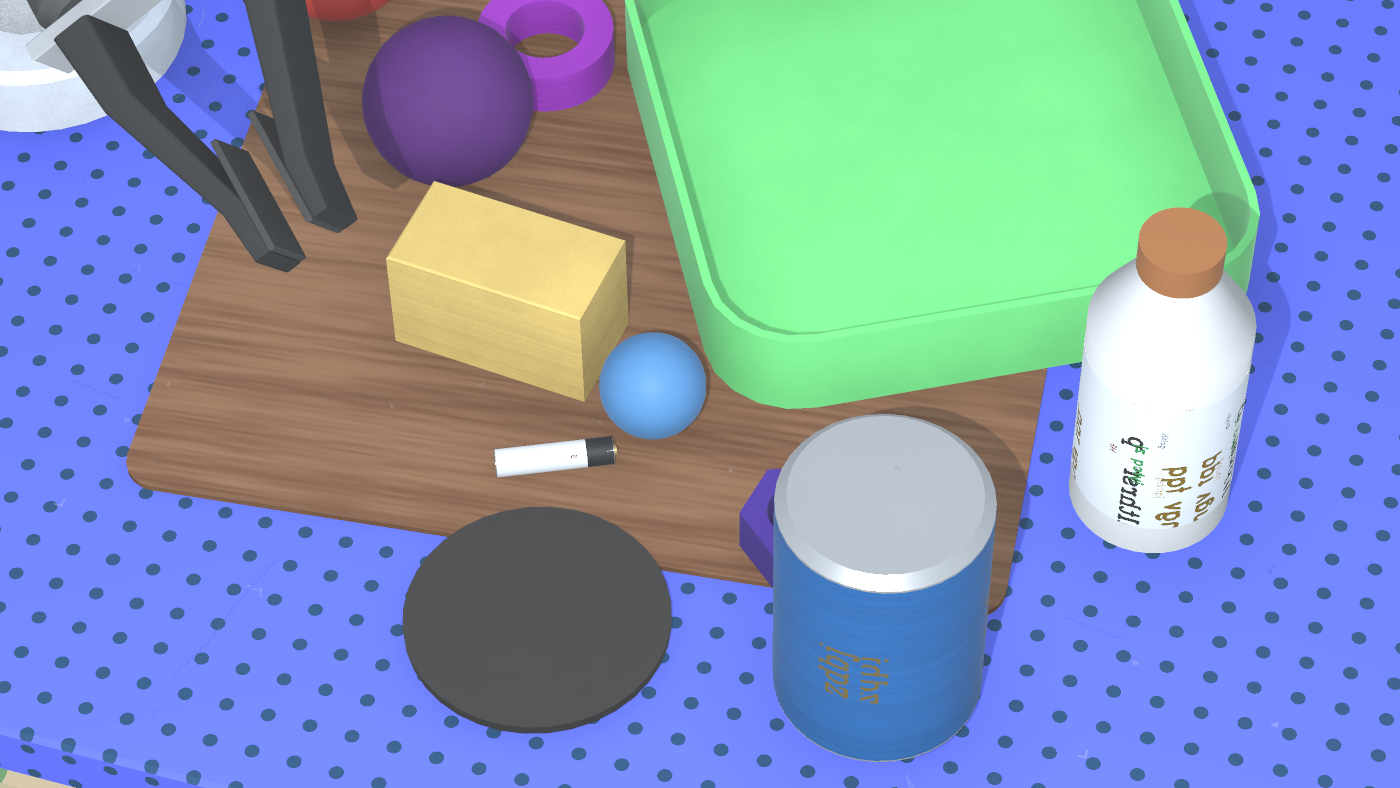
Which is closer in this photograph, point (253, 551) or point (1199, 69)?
point (253, 551)

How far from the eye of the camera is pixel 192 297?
4.696 ft

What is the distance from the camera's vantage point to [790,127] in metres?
1.479

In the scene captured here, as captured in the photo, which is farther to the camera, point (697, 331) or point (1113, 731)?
point (697, 331)

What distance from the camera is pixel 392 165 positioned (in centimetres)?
144.3

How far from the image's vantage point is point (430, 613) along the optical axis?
1333mm

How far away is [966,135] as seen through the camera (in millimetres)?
1475

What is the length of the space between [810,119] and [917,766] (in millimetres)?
304

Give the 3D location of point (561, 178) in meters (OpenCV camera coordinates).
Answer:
(-0.055, -0.085, 1.468)

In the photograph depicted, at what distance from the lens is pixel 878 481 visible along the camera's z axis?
123.5 centimetres

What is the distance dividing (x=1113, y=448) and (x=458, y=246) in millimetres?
256

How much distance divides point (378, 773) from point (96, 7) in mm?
338

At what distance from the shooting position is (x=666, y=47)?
1507mm

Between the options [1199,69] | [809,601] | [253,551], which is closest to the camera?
[809,601]

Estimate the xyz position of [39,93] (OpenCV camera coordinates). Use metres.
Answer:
(-0.261, -0.119, 1.467)

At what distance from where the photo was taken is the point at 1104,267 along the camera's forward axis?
143.2 cm

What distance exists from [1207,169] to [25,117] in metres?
0.468
